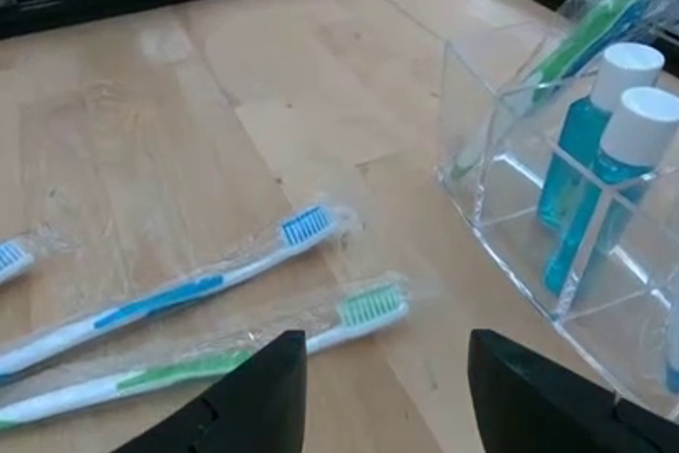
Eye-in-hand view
[INFO] gripper lateral delta to the blue toothbrush seen at (2, 262): 174 mm to the left
[INFO] the small mouthwash bottle seen at (631, 62) z-depth: 208 mm
[INFO] the blue-bristled toothbrush seen at (304, 230) fingertip range: 168 mm
[INFO] Aim at the small mouthwash bottle seen at (631, 62) image vertical direction: up
[INFO] camera range to the blue toothbrush seen at (2, 262): 264 mm
[INFO] the small mouthwash bottle seen at (631, 62) lateral displacement: 104 mm to the right
